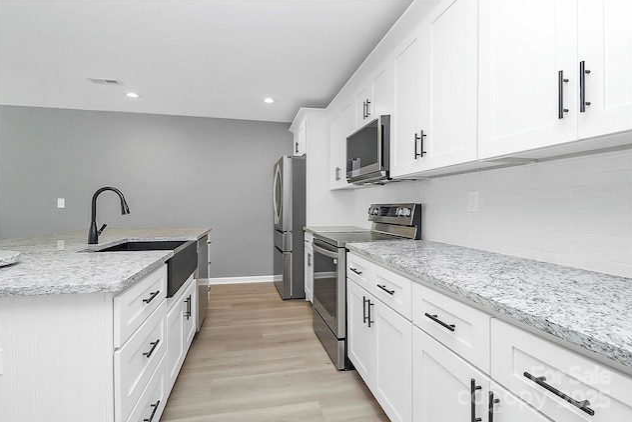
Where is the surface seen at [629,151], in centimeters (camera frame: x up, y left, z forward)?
(20, -106, 108)

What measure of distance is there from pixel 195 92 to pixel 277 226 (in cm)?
182

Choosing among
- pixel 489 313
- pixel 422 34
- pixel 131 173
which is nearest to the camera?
pixel 489 313

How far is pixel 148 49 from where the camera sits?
2.51m

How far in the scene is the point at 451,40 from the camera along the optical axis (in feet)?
4.85

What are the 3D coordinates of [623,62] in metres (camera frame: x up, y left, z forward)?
(0.38, -0.80, 0.83)

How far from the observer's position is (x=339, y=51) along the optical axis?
2.56m

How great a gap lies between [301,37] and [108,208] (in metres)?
3.50

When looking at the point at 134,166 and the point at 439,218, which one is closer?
the point at 439,218

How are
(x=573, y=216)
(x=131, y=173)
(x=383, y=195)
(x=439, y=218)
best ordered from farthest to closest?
1. (x=131, y=173)
2. (x=383, y=195)
3. (x=439, y=218)
4. (x=573, y=216)

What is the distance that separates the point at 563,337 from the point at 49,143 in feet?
17.7

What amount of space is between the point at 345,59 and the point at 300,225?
1.84 metres

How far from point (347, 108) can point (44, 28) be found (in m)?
2.37

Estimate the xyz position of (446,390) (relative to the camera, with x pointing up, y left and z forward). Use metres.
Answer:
(-0.60, -0.44, 1.07)

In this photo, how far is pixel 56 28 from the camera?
224 cm

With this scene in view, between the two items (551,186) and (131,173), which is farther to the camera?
(131,173)

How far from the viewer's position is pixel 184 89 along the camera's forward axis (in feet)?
11.1

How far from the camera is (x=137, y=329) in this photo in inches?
47.8

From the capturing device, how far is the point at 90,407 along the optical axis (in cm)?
102

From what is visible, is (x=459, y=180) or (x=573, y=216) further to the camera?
(x=459, y=180)

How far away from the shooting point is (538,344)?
0.73m

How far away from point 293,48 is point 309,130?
121 centimetres

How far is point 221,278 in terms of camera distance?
4.49 m
